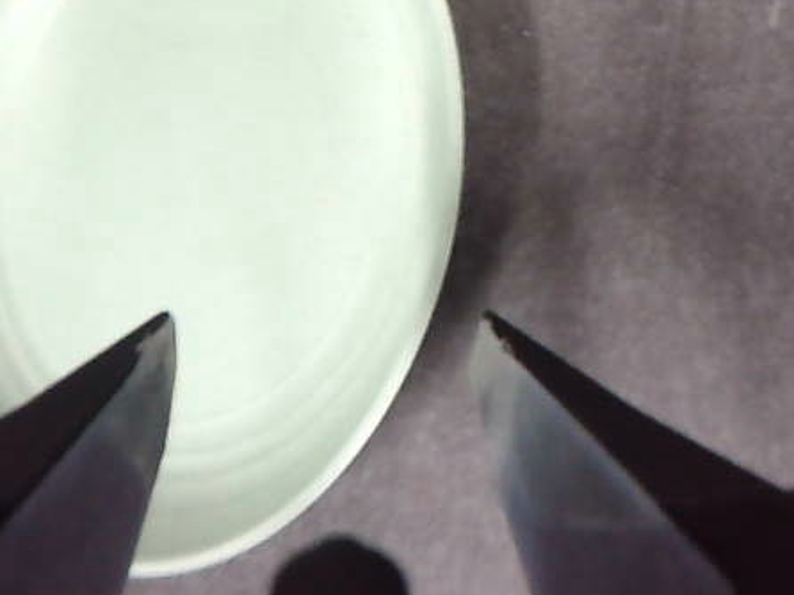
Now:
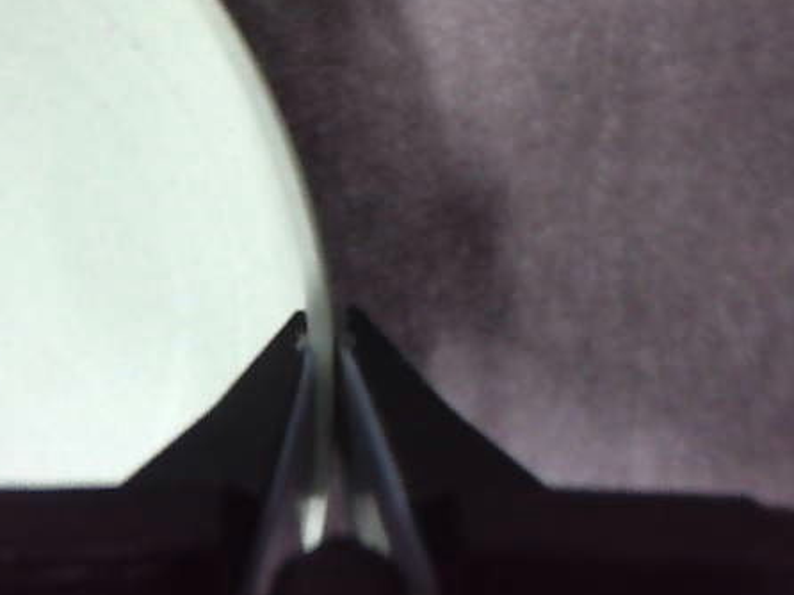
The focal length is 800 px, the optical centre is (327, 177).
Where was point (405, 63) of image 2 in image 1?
[512, 84]
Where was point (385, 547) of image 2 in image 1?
on the gripper
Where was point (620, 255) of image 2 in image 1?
[671, 226]
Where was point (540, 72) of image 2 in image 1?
[616, 92]
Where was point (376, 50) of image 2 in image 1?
[491, 74]
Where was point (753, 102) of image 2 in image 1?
[772, 116]
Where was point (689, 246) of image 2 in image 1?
[723, 219]
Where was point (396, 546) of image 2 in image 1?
on the gripper
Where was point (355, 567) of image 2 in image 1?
on the gripper
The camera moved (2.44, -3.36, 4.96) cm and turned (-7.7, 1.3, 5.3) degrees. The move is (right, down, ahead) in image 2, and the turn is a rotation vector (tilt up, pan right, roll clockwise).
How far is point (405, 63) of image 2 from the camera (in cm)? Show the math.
Match in image 1: (512, 84)
Lens distortion: small
With the camera's turn undone = (512, 84) rotated by (7.7, -1.3, -5.3) degrees = (483, -43)
Disparity in y = -43 - 63 = -106 px
Pixels from centre = -43 - 177 = -220 px
Depth = (focal length · move down - pixels from centre · move ahead) / disparity = (800 · (-3.36) - (-220) · 4.96) / (-106) = (-2688 - (-1091.2)) / (-106) = -1596.8 / (-106) = 15.1 cm
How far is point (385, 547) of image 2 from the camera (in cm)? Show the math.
Match in image 1: it moves with the camera, so can't triangulate
Estimated depth ≈ 8.4 cm
